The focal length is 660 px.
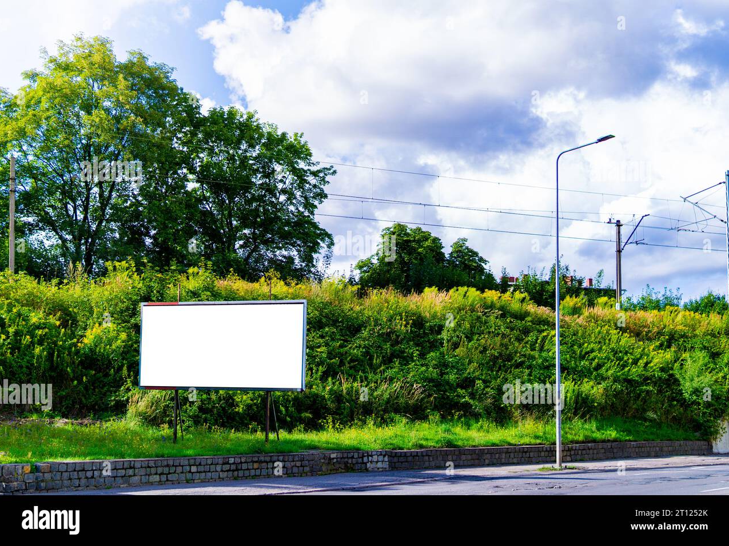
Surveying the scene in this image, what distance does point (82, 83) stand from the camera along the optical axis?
33.9 meters

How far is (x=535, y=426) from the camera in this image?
23.1 meters

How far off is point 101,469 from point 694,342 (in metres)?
29.4

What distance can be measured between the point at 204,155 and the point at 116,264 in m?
16.4

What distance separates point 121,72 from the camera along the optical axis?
1389 inches

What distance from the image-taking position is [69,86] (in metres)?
33.5

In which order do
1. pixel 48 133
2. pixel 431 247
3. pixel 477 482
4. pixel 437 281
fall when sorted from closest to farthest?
1. pixel 477 482
2. pixel 48 133
3. pixel 437 281
4. pixel 431 247

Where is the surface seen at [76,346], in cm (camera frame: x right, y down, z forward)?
(-887, 227, 2047)

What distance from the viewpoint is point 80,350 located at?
20.3 metres

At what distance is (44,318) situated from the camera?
2094 cm

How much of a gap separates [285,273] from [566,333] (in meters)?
16.8

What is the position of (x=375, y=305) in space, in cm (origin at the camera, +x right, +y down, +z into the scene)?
(46, 138, 2825)

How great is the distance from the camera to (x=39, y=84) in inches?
1325

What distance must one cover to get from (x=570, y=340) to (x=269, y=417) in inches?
682

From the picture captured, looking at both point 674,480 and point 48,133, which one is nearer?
point 674,480

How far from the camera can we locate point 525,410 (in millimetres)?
24372

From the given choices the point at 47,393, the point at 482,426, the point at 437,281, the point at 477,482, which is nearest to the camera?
the point at 477,482

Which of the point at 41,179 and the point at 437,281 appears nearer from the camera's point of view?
the point at 41,179

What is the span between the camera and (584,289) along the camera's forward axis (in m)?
54.9

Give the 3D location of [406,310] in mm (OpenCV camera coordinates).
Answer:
(1790, 1631, 28437)

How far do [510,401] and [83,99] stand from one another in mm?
25965

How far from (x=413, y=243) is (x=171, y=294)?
33456 mm

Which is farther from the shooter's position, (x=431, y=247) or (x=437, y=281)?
(x=431, y=247)
